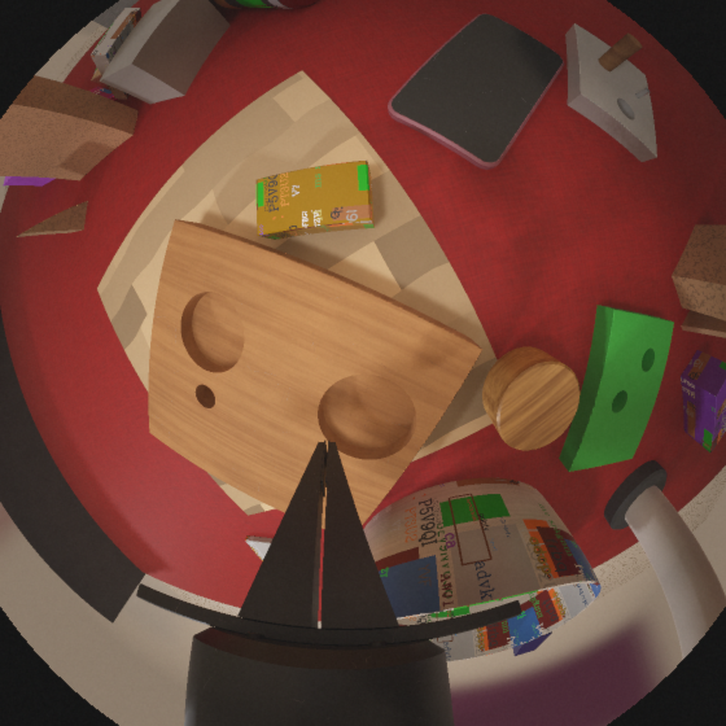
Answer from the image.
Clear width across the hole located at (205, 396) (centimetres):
1.7
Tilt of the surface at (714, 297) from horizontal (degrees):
90
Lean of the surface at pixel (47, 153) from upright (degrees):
0
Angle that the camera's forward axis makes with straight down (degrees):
20
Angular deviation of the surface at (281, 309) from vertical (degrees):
90
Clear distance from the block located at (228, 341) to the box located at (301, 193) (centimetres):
0.5
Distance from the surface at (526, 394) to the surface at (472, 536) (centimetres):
8.6
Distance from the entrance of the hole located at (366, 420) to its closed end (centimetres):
1.2
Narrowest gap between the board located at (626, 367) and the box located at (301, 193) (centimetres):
15.1
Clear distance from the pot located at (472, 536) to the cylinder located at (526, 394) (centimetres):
4.4
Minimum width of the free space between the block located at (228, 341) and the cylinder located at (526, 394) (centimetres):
2.1
